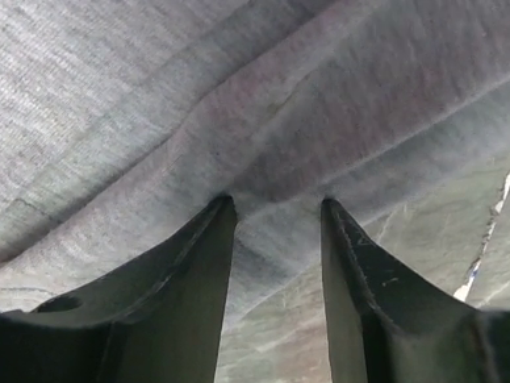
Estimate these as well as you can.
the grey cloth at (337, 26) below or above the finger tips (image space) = above
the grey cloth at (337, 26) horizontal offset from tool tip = 1.5 cm right
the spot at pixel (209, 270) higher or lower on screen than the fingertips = lower
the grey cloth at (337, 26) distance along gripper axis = 1.0 cm
